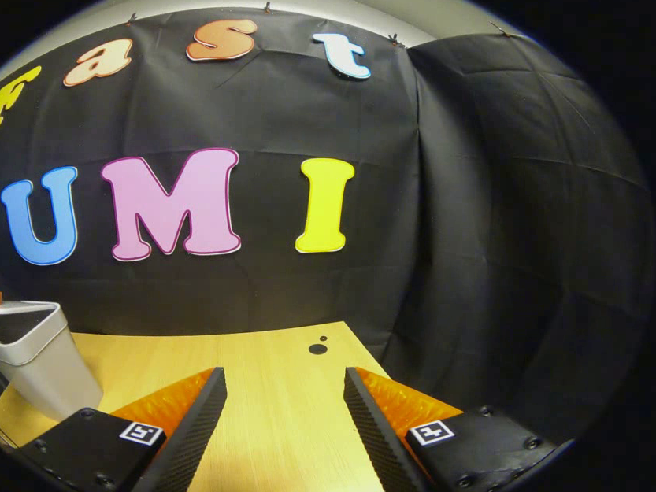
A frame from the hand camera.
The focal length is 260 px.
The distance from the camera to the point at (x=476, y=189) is 0.696 m.
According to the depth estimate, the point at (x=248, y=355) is 0.624 m from the camera.
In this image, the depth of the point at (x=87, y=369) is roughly 0.293 m.
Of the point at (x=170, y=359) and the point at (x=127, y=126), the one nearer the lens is the point at (x=127, y=126).
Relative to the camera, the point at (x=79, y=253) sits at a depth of 0.436 m.
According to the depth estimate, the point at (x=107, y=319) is 0.531 m from the camera.
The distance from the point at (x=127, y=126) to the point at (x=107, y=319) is 0.672 m.
